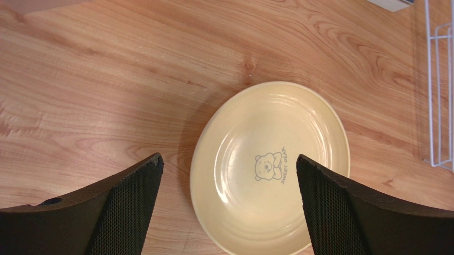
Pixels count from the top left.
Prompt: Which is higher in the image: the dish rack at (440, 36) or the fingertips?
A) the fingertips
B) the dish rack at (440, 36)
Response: B

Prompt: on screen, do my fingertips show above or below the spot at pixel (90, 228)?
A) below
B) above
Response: B

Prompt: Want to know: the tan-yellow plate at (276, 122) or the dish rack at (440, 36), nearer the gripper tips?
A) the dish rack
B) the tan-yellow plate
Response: B

